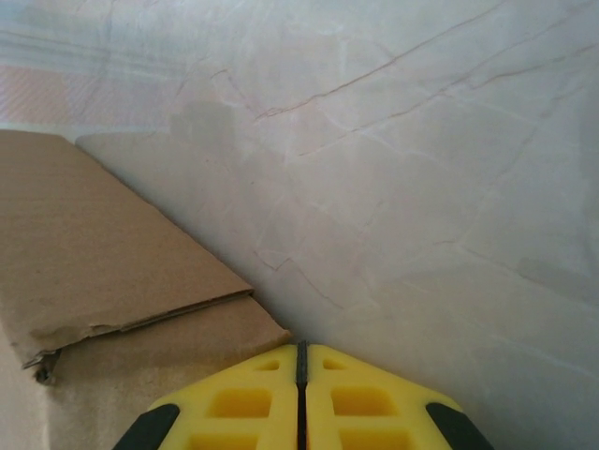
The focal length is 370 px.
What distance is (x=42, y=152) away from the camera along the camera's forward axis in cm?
15.1

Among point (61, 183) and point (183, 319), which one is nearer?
point (183, 319)

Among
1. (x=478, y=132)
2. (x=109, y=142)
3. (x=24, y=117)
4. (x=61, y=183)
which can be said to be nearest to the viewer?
(x=478, y=132)

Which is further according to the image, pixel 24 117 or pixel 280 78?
pixel 24 117

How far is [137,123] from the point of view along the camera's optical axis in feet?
0.469

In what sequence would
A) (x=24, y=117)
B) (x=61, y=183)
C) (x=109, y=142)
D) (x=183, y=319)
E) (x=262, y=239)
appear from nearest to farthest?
1. (x=183, y=319)
2. (x=262, y=239)
3. (x=61, y=183)
4. (x=109, y=142)
5. (x=24, y=117)

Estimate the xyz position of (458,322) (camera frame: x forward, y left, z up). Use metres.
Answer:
(0.070, -0.031, -0.018)

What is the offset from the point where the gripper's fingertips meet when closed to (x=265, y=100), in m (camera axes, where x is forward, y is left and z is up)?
(0.002, 0.009, 0.067)

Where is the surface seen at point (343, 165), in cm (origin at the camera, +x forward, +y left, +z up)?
(8.1, -1.1, 1.3)

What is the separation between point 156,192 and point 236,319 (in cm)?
7.5

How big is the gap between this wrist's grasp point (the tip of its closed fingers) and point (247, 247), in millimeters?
37

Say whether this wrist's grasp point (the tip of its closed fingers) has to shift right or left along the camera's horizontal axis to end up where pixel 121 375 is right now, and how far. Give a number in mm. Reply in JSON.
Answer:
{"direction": "left", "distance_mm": 35}

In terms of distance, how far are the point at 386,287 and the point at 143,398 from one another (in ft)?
0.177

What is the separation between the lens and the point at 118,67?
0.478 feet

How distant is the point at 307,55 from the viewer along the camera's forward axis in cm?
8.3

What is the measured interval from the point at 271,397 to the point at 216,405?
0.39 inches

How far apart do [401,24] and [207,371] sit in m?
0.078

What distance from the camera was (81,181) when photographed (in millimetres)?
132

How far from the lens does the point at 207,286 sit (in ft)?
0.305

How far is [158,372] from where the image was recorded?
7.2 centimetres

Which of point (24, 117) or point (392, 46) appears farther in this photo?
point (24, 117)

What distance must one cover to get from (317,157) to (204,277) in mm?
43

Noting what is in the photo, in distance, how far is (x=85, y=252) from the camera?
9.1 centimetres

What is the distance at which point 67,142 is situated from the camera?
0.586 ft

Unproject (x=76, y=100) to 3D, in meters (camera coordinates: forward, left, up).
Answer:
(0.182, 0.109, 0.063)

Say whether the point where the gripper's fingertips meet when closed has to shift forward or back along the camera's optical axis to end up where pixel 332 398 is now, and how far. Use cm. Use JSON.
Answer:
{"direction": "back", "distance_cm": 2.5}
